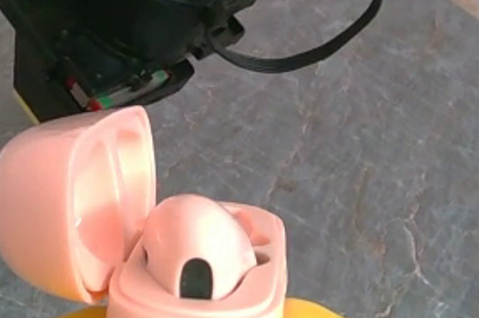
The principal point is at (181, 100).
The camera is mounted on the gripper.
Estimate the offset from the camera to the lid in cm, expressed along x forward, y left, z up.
(7.1, 1.2, -0.9)
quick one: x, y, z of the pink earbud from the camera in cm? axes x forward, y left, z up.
(7.1, -0.2, -1.6)
